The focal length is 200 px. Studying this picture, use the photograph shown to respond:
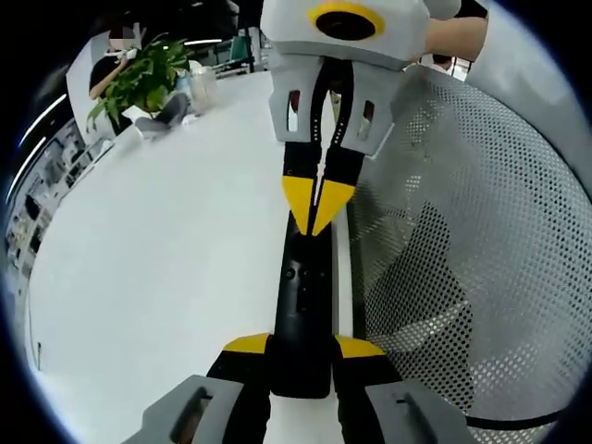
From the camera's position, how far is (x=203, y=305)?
0.446ft

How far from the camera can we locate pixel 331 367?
0.335ft

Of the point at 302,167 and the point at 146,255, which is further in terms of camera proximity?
the point at 146,255

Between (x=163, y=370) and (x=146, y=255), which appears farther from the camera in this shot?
(x=146, y=255)

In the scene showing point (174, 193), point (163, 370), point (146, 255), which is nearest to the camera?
point (163, 370)

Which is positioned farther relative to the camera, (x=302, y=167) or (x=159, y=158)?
(x=159, y=158)

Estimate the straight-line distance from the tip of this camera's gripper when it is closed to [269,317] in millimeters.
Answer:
27

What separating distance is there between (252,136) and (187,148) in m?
0.134

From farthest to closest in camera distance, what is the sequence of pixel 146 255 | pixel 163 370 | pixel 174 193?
pixel 174 193
pixel 146 255
pixel 163 370

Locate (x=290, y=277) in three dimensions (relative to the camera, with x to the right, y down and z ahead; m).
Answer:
(-0.011, 0.027, 0.133)

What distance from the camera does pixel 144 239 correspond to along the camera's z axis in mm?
173

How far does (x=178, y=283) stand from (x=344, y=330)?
14.6 centimetres

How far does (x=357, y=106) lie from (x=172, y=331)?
0.691 ft

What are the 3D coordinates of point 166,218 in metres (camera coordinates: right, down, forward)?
(-0.167, -0.025, 0.189)

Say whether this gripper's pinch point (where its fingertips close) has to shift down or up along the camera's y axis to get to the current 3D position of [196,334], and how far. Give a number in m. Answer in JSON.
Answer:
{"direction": "down", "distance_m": 0.024}

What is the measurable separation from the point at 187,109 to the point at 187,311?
56.4 cm

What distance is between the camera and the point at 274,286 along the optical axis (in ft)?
0.482

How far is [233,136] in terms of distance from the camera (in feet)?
0.970

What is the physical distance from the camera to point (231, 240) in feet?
0.563

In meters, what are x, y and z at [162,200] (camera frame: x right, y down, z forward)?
(-0.196, -0.053, 0.208)

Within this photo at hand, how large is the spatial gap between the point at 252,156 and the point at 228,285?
0.609 ft

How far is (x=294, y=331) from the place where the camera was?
0.114 metres

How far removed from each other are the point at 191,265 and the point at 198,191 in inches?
4.11

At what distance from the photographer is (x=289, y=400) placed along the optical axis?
9.8 cm

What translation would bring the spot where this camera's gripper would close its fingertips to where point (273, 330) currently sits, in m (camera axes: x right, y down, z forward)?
(-0.021, 0.015, 0.004)

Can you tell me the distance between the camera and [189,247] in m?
0.167

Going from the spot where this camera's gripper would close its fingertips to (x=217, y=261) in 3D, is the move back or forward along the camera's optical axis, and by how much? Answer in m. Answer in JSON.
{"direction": "forward", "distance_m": 0.035}
